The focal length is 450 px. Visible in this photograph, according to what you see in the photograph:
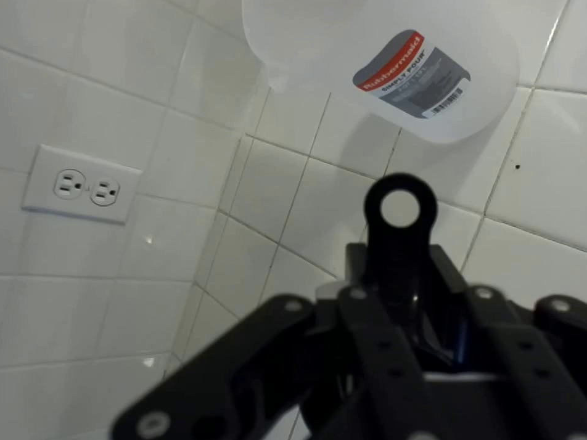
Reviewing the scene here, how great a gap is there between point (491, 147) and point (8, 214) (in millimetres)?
475

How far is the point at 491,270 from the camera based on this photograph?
36.7cm

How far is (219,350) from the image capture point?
102 millimetres

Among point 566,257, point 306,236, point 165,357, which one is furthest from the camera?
point 165,357

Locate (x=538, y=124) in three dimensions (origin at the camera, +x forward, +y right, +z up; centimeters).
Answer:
(35.8, 19.9, 7.7)

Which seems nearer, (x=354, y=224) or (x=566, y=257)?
(x=566, y=257)

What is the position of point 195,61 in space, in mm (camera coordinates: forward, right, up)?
(562, -119, 195)

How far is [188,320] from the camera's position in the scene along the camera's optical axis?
66.2cm

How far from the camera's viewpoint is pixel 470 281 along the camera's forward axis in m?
0.378

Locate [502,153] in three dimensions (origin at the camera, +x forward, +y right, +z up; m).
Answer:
(0.375, 0.177, 0.056)

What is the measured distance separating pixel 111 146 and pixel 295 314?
47.3 cm

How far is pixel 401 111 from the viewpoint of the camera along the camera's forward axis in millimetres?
334

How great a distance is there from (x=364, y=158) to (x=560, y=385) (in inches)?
16.14

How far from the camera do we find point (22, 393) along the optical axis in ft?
1.796

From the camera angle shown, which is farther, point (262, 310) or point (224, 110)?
point (224, 110)

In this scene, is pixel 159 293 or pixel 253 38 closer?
pixel 253 38

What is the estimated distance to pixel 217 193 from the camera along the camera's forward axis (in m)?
0.645

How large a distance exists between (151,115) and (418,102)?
345 mm

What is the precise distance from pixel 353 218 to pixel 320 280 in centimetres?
7.9

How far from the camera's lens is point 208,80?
0.582 m

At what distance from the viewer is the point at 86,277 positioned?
55.4cm

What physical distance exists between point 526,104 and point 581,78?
0.137ft

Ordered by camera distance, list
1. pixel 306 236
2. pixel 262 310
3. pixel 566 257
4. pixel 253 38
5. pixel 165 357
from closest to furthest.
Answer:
pixel 262 310, pixel 253 38, pixel 566 257, pixel 306 236, pixel 165 357
